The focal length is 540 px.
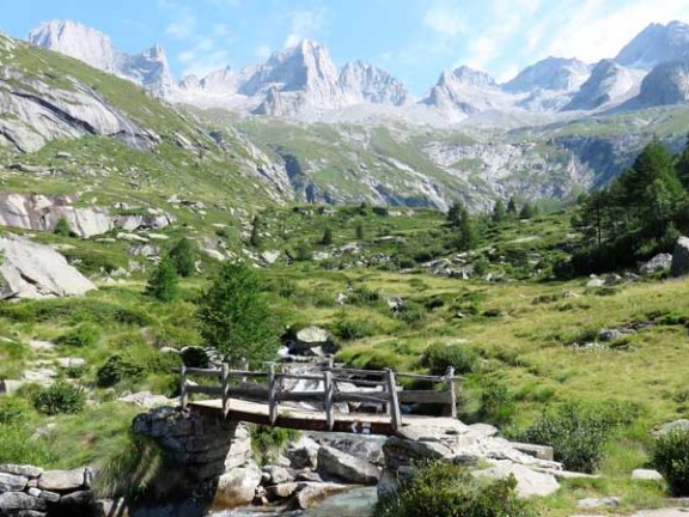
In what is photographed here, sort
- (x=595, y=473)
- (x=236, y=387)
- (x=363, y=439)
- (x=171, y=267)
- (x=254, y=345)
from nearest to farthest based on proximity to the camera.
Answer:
(x=595, y=473), (x=236, y=387), (x=363, y=439), (x=254, y=345), (x=171, y=267)

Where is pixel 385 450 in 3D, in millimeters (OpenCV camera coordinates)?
(1258, 5867, 16427)

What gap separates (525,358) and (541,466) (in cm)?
2117

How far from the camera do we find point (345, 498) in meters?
21.1

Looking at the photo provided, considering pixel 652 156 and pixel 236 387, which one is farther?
pixel 652 156

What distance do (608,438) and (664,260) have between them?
45.1m

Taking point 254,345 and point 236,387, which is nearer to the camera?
point 236,387

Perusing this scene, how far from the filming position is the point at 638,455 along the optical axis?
699 inches

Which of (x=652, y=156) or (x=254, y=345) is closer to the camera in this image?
(x=254, y=345)

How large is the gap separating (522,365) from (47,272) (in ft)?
131

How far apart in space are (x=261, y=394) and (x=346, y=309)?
151 feet

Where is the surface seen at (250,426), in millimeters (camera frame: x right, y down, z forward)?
(-4424, 7917, 25291)

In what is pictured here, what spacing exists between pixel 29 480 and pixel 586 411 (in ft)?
70.1

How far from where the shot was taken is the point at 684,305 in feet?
125

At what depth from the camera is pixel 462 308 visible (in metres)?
59.3

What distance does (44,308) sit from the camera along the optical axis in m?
38.3

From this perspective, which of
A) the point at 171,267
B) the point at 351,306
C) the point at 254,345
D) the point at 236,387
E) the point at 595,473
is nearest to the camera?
the point at 595,473

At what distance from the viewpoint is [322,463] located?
24.7 meters

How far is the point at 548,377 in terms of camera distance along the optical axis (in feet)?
102

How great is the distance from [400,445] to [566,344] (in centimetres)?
2581

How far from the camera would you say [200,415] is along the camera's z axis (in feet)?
71.7

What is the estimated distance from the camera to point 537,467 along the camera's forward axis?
48.8 feet

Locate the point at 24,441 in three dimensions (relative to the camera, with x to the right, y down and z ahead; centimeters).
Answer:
(-1134, 647, 1899)
